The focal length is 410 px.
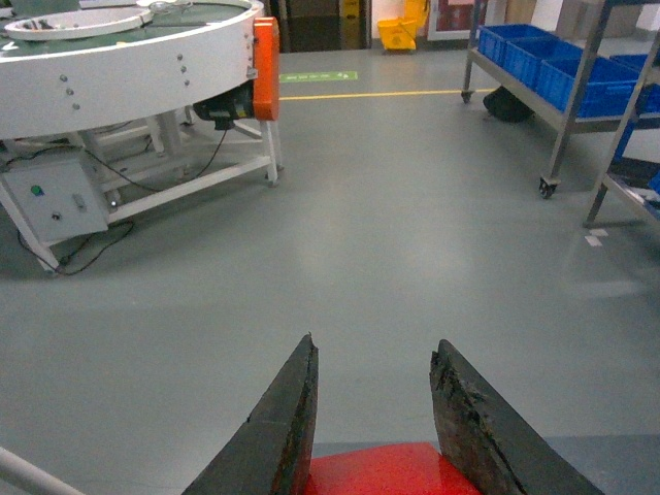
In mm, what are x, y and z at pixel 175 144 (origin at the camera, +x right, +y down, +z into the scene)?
(-879, -622, 2266)

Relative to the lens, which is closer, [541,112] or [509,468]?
[509,468]

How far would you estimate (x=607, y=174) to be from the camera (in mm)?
1696

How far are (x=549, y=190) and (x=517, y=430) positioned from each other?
2252mm

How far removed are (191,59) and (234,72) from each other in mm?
234

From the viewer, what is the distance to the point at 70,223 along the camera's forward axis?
1.66 m

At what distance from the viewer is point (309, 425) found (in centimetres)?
8.8

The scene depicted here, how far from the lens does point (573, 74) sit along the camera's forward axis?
216.2cm

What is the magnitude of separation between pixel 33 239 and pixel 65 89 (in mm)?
649

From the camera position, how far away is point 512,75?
7.942 ft

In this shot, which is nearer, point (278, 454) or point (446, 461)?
point (278, 454)

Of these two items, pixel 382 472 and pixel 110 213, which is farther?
pixel 110 213

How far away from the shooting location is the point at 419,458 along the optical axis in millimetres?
90

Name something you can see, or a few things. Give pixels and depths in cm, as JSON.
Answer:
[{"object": "red block", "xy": [376, 473], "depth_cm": 8.6}]

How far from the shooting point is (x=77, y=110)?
1385 mm

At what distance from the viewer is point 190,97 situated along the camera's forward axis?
5.190 feet

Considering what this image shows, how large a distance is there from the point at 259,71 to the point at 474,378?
1.99 metres

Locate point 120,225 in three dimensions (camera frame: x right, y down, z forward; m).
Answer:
(-1.072, -0.162, 2.050)
